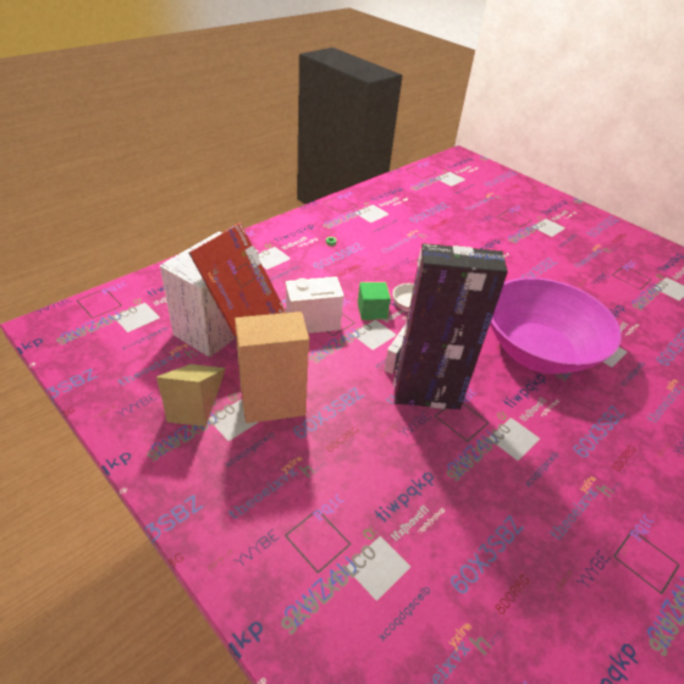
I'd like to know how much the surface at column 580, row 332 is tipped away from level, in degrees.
50 degrees
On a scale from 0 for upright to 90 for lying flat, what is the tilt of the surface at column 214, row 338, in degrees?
0 degrees
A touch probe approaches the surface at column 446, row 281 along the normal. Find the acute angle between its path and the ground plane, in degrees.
0 degrees
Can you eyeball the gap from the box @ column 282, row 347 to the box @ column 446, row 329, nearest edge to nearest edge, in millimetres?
131 mm
